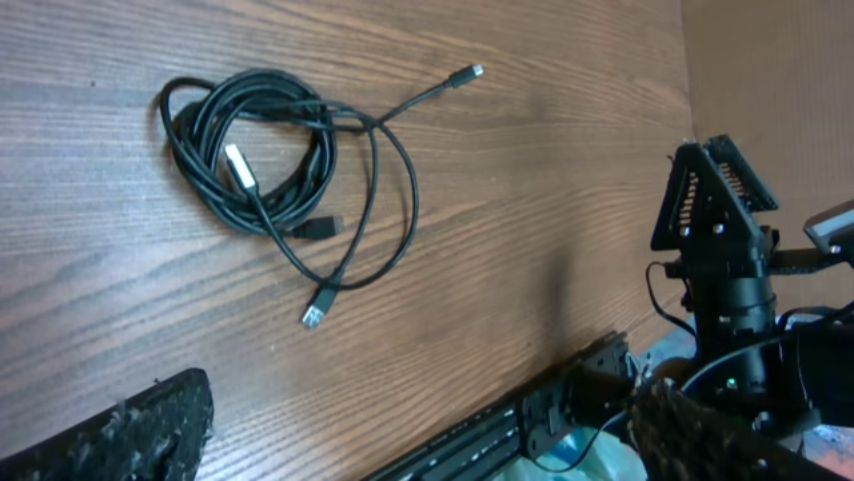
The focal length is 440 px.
Break down the path from the hand to the small plug located at (x=467, y=74) into its three gripper-frame parts. Measure in meters. -> 0.034 m to the right, then 0.036 m up, then 0.339 m forward.
